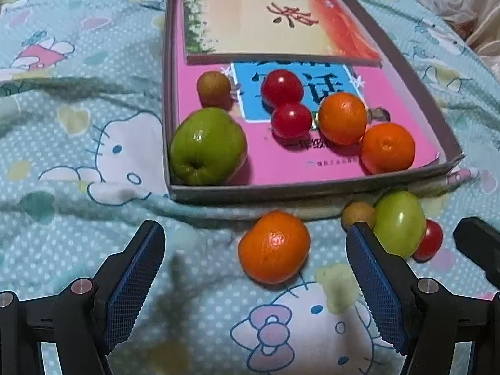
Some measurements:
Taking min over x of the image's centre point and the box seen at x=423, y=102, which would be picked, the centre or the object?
the centre
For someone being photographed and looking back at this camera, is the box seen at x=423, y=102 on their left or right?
left
